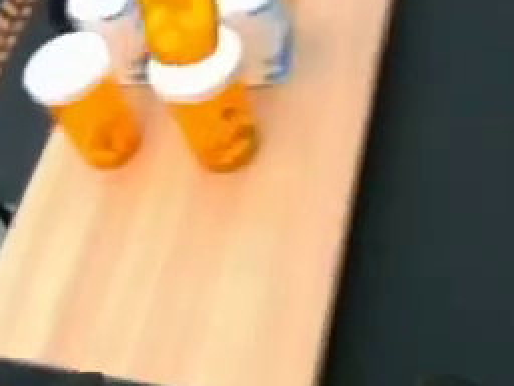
Is the 10 cm opening of the gripper wide enough for the white cap near [69, 67]?
Yes

For the white cap near [69, 67] to end up horizontally centred in the image, which way sideways does it need to move?
Right

